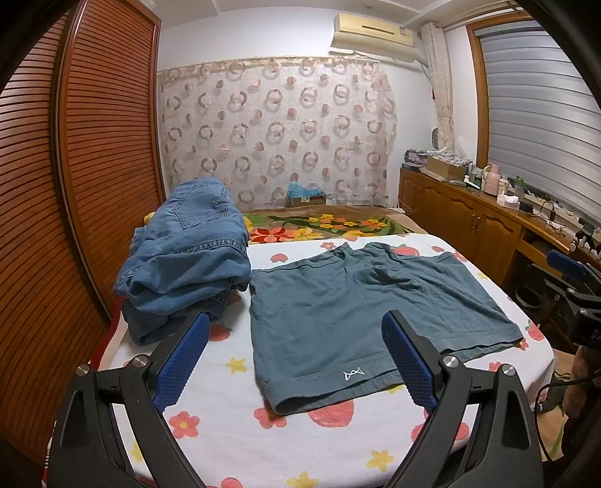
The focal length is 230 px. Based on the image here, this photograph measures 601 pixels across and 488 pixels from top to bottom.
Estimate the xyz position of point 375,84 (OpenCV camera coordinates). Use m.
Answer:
(0.778, -1.622, 1.701)

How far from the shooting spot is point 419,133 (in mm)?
1935

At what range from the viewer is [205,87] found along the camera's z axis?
5.276 ft

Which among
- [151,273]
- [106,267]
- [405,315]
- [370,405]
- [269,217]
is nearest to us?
[370,405]

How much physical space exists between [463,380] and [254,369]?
9.20 inches

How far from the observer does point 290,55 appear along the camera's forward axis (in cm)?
154.4

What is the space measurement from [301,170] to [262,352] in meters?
2.033

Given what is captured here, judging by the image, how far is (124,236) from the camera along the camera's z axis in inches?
30.83

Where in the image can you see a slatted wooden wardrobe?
(75, 188)

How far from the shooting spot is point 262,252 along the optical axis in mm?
474

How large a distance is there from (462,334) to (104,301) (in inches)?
39.11

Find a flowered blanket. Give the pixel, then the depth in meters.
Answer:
(323, 225), 1.309 meters

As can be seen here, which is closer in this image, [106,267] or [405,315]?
[405,315]

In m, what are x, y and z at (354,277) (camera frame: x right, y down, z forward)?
(0.103, 0.043, 0.392)

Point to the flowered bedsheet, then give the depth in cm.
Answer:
(233, 428), 17.4 cm

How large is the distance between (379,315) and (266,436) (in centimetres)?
22.0

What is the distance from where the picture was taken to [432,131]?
6.266 ft

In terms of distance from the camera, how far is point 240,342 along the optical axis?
28.0 cm

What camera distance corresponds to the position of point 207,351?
26.3 centimetres

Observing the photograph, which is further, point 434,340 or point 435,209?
point 435,209
